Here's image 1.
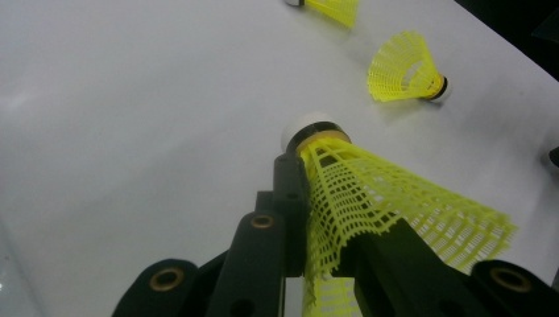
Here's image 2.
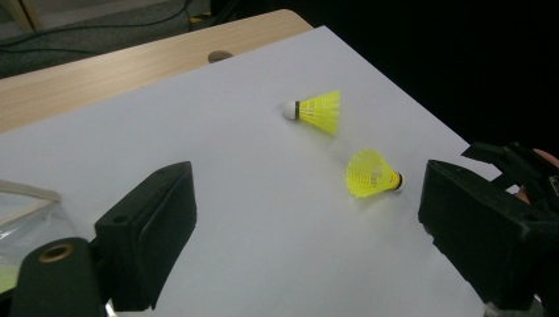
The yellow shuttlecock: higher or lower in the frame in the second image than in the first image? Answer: lower
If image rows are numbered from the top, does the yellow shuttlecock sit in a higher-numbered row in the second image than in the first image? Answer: yes
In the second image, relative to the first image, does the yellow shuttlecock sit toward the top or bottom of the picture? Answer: bottom
